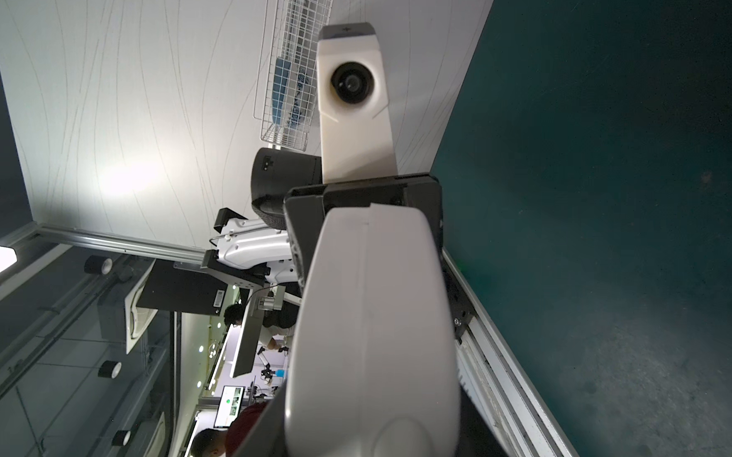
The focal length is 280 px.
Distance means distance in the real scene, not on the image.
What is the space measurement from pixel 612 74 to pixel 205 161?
75.5cm

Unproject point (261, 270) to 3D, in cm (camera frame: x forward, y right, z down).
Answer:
(42.6, -16.1, 6.0)

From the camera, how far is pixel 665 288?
24.5cm

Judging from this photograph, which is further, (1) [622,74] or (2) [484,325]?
(2) [484,325]

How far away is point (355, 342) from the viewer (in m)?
0.070

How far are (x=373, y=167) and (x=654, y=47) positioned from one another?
0.343 meters

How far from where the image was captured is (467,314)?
466 millimetres

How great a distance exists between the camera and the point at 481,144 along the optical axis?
526 mm

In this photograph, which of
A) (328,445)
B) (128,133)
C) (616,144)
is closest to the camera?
(328,445)

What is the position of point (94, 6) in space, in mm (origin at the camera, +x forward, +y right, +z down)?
(519, -524, -399)

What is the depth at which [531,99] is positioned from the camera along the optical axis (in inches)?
16.93

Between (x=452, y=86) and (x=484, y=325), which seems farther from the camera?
(x=452, y=86)

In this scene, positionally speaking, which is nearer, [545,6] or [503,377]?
[503,377]

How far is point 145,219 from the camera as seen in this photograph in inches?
28.40

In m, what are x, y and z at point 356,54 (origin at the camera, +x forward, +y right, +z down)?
(0.140, -0.005, -0.082)

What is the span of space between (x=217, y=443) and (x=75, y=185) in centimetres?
153.3

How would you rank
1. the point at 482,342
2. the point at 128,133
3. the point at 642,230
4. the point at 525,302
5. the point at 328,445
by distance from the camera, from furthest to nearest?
the point at 128,133
the point at 482,342
the point at 525,302
the point at 642,230
the point at 328,445

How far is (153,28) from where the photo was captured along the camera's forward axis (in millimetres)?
542

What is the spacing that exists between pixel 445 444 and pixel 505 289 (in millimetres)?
388

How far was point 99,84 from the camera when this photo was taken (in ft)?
1.892

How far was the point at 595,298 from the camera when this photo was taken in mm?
294

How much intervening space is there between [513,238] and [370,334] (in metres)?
0.400

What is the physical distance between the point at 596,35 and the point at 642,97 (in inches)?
4.65
